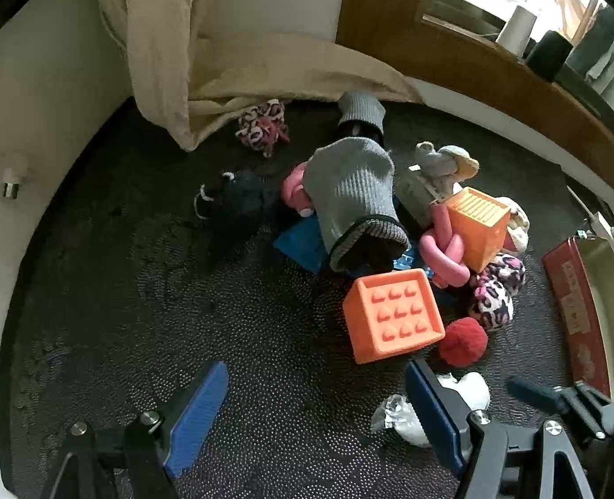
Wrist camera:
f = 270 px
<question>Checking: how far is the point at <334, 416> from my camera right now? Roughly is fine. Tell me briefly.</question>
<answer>Roughly 17 cm.</answer>
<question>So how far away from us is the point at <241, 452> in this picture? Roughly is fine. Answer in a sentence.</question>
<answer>The camera is 16 cm from the point at <241, 452>.</answer>
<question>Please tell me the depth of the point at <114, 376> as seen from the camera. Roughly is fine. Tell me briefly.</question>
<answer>Close to 17 cm.</answer>
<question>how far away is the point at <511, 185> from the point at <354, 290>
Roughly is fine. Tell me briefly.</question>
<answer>Just about 34 cm.</answer>
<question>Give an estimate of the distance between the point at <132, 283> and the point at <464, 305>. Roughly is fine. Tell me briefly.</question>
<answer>31 cm</answer>
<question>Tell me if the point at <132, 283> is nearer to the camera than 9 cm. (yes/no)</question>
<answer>No</answer>
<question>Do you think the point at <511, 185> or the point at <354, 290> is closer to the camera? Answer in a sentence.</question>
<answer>That would be the point at <354, 290>.</answer>
